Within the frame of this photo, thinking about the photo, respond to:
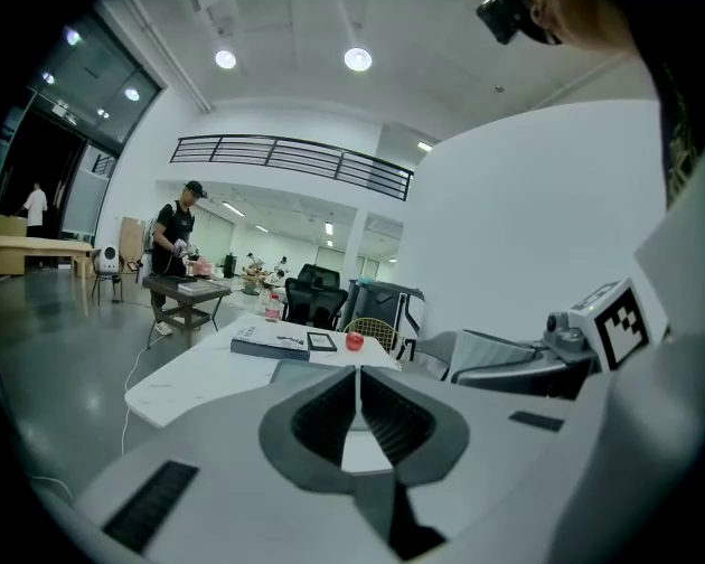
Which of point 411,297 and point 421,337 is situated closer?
point 411,297

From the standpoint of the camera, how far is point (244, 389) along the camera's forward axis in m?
0.313

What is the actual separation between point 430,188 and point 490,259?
1792 millimetres

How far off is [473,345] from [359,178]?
146.31 inches

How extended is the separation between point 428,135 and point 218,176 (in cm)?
480.7

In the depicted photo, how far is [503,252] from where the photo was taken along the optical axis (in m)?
1.021

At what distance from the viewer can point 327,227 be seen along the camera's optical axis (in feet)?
14.936

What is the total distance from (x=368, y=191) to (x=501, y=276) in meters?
2.785

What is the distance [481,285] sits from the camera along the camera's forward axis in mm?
1170

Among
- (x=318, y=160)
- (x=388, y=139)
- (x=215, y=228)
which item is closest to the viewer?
(x=318, y=160)

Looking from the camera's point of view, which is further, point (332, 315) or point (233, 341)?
point (332, 315)

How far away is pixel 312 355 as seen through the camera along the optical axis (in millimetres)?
570

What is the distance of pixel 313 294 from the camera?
1328mm

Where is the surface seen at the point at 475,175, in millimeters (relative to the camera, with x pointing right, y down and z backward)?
(1316, -1160, -1404)

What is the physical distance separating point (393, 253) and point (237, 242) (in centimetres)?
549.8

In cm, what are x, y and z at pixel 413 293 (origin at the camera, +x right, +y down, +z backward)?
(59.3, 11.5, -158.9)

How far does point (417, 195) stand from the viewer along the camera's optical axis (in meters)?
2.753

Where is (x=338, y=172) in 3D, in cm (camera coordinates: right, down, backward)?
(-29.0, -220.9, -307.6)

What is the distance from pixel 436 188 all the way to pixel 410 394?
9.178ft

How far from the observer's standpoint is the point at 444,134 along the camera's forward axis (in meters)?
2.862

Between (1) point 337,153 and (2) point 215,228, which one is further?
(2) point 215,228

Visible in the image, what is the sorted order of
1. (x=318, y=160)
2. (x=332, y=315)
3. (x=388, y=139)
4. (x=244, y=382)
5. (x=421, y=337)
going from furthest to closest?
(x=388, y=139)
(x=318, y=160)
(x=421, y=337)
(x=332, y=315)
(x=244, y=382)

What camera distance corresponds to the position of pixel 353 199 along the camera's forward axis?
9.895 feet
